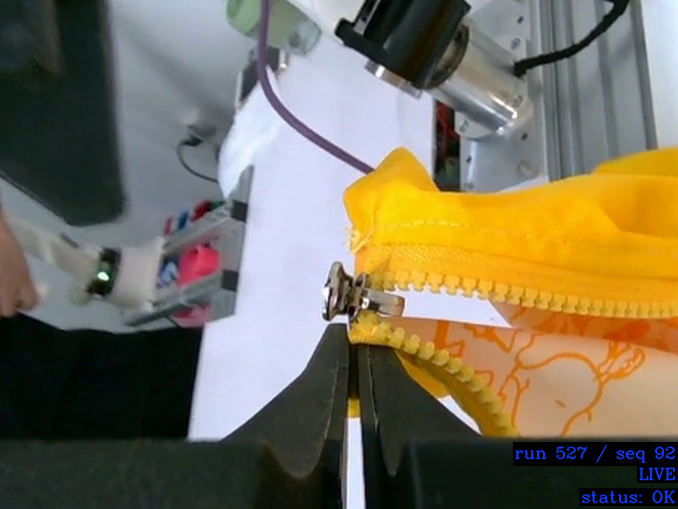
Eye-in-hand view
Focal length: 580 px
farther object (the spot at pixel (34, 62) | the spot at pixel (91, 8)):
The spot at pixel (91, 8).
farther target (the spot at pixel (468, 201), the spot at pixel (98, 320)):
The spot at pixel (98, 320).
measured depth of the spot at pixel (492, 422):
12.8 centimetres.
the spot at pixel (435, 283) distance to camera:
12.0 centimetres.
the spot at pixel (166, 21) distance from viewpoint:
102.3 centimetres.
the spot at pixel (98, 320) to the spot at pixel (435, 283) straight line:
110.1 centimetres.
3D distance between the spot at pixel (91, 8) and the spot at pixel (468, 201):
10.5 centimetres.
